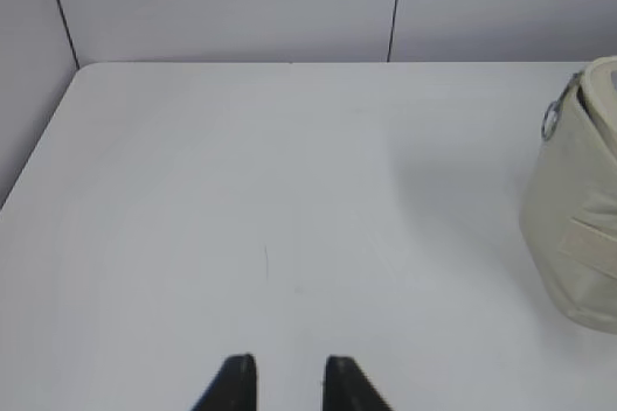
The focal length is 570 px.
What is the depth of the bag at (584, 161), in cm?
40.1
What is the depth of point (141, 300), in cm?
43.9
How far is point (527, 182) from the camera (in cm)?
52.5
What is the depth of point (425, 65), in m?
0.67
